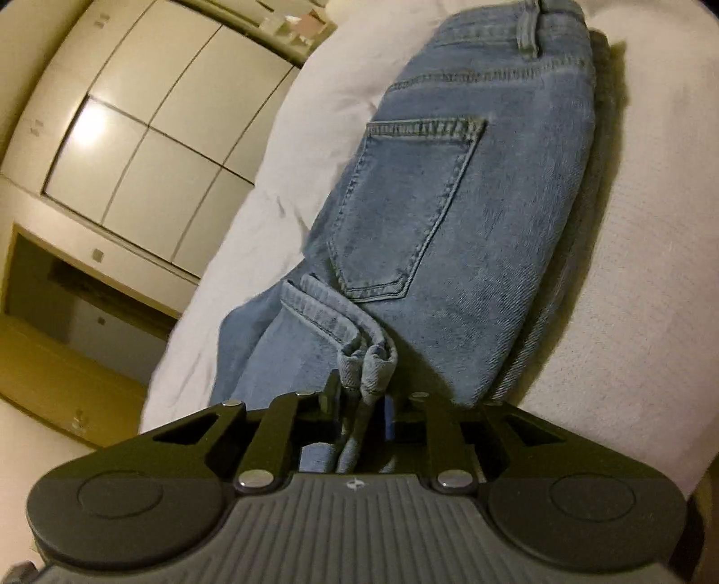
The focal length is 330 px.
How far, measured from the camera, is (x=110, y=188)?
5.403 ft

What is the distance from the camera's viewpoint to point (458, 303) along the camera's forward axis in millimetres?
119

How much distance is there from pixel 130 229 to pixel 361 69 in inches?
82.81

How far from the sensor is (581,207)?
0.097m

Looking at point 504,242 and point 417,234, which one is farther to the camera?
point 417,234

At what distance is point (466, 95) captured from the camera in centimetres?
13.3

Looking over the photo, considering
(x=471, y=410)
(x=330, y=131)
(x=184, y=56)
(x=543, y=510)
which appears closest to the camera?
(x=543, y=510)

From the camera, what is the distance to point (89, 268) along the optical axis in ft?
5.781

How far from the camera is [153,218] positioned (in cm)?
184.4

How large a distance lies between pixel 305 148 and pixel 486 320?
1.495 feet

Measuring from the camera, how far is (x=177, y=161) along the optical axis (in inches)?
69.09

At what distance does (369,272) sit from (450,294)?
4.6cm

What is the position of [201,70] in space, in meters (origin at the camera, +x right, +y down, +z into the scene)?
(-1.003, -1.499, 1.541)

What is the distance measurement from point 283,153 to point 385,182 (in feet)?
1.645

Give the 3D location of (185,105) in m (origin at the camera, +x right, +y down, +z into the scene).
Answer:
(-1.100, -1.271, 1.612)

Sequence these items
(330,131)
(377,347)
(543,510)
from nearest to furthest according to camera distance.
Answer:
(543,510) → (377,347) → (330,131)

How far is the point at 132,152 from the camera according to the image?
1613 mm

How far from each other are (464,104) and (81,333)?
3.898 meters

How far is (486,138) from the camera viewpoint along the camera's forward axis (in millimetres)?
121

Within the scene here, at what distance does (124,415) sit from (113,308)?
4.628 feet

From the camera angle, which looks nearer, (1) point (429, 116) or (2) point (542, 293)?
(2) point (542, 293)

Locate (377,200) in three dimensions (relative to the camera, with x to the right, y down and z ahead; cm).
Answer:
(0.8, -5.8, 17.4)
